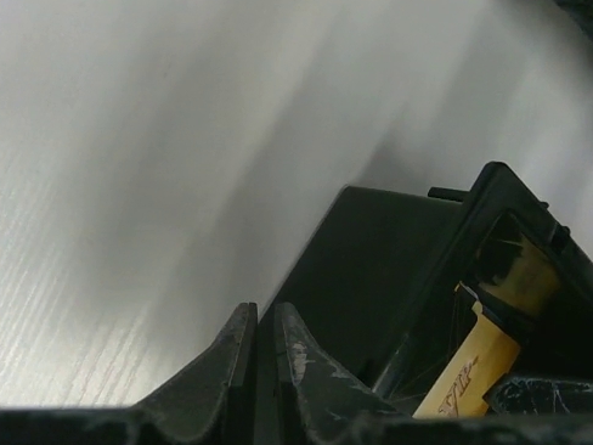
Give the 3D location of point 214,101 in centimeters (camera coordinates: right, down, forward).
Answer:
(-2.8, -4.1, 18.1)

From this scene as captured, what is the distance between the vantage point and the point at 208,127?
0.181m

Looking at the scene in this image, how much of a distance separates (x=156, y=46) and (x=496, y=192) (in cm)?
11.3

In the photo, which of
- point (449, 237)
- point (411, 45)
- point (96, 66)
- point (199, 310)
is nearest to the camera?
point (449, 237)

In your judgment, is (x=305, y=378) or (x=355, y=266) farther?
(x=355, y=266)

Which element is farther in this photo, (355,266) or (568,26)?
(568,26)

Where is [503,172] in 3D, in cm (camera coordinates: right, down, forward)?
(5.5, -1.3, 14.3)

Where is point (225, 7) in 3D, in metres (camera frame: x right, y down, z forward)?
(-0.024, -0.072, 0.178)

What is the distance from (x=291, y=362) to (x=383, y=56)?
149 millimetres

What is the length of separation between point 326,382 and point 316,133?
128 millimetres

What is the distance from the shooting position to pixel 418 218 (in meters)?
0.160

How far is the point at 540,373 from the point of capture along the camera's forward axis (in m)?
0.169

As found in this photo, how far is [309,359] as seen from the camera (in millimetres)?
100

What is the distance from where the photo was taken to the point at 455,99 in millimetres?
230

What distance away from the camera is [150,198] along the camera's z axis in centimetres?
17.5

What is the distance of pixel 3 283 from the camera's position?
157mm

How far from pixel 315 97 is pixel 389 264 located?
75 mm

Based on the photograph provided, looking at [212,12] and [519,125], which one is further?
[519,125]

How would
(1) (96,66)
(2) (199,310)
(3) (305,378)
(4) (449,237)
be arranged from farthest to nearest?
(2) (199,310), (1) (96,66), (4) (449,237), (3) (305,378)

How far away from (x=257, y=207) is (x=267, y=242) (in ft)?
0.047

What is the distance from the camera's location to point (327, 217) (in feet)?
0.672

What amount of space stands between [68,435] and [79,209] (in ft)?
0.474

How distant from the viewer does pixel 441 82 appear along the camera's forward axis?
22.5cm
